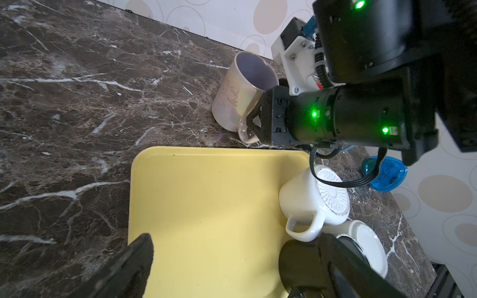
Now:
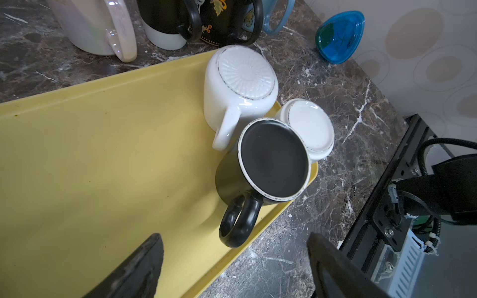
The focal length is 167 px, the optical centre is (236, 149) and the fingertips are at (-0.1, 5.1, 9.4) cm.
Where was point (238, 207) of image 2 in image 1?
[301, 295]
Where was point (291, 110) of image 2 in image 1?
[357, 231]
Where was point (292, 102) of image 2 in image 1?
[357, 223]
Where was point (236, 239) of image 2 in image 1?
out of view
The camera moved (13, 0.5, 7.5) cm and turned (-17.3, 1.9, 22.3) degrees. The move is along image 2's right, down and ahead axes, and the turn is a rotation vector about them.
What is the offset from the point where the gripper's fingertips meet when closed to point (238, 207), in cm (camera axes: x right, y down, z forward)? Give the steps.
Same point in image 1: (301, 295)
Lens distortion: small
Without the rotation = (301, 295) rotated by (17.3, -1.9, -22.3) degrees = (318, 196)
Shift in x = 318 - 238 = 80 px
Pixels from centre = 318 - 236 = 82 px
Depth = (focal length * move right - pixels from centre * move ahead) / shift = (167 * 13 - 82 * 7.5) / 80 = (2171 - 615) / 80 = 1556 / 80 = 19.4 cm
Right of the camera ~ 0.2 cm
Down from the camera ~ 6.3 cm
From the fingertips = (right, down, depth) - fingertips = (0.2, 6.3, 19.4) - (-0.1, 5.1, 9.4) = (0.3, 1.2, 10.0) cm
Is that point where the fingertips would close? no
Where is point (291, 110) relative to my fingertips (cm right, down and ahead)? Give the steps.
Same point in image 1: (357, 231)
Lens distortion: small
Without the rotation = (357, 231) rotated by (17.3, -1.9, -22.3) degrees = (354, 130)
Shift in x = 354 - 291 = 63 px
Pixels from centre = 354 - 236 = 118 px
Depth = (focal length * move right - pixels from centre * move ahead) / shift = (167 * 13 - 118 * 7.5) / 63 = (2171 - 885) / 63 = 1286 / 63 = 20.4 cm
Right of the camera ~ 6.7 cm
Down from the camera ~ -4.4 cm
From the fingertips = (right, down, depth) - fingertips = (6.7, -4.4, 20.4) - (-0.1, 5.1, 9.4) = (6.8, -9.5, 11.0) cm
Is that point where the fingertips would close? no
